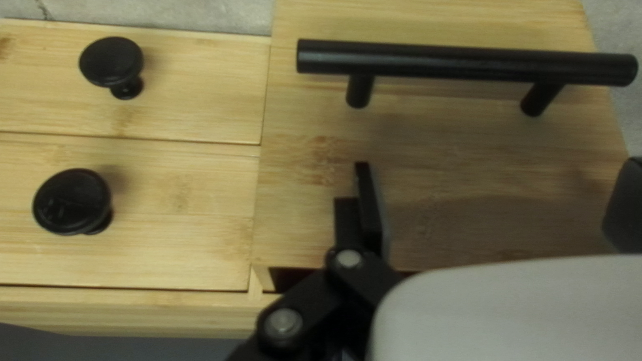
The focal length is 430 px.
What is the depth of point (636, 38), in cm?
26.6
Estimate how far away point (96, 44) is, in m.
0.22
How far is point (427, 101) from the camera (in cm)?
18.3
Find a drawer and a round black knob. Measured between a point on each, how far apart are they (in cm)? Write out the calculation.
Drawer: at (30, 95), depth ≈ 22.4 cm
Round black knob: at (111, 62), depth ≈ 21.3 cm
Difference in the image plane ≈ 5.1 cm
Depth difference = 22.4 − 21.3 = 1.1 cm
Distance = √(difference in the image plane² + depth difference²) = √(5.1² + 1.1²) = 5.2 cm
